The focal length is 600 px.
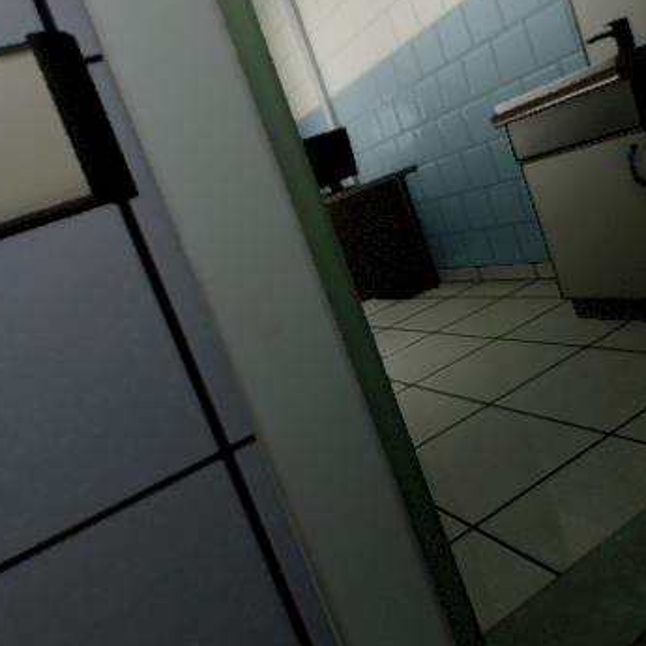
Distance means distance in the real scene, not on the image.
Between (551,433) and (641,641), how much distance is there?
2.67 ft

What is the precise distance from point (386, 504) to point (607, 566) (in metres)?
0.66

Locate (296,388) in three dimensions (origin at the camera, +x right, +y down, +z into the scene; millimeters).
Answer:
(-34, 79, 753)

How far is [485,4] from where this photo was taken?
3043mm

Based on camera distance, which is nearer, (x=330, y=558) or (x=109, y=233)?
(x=109, y=233)

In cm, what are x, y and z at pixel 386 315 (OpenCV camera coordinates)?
(42, -6, 404)

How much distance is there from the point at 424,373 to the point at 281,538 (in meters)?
1.99

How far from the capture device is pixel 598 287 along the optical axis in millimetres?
2462

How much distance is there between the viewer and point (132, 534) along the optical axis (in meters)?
0.71

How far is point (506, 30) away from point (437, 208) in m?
1.32

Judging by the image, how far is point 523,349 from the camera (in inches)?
101

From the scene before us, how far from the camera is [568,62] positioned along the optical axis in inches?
110

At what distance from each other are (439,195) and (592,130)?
6.22 ft

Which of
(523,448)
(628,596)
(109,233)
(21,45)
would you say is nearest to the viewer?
(21,45)

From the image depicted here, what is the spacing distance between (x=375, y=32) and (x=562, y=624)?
3.71m

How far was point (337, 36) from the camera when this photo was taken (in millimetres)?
4265

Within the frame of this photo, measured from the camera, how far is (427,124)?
3828 mm

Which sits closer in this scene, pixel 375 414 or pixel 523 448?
pixel 375 414

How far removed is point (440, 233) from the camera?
4194mm

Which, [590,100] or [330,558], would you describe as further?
[590,100]

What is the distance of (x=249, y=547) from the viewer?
2.52 feet

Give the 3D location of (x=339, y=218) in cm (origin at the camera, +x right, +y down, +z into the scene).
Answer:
(11, -71, 396)

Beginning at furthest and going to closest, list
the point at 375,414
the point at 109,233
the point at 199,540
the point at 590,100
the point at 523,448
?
the point at 590,100 > the point at 523,448 > the point at 375,414 > the point at 199,540 > the point at 109,233
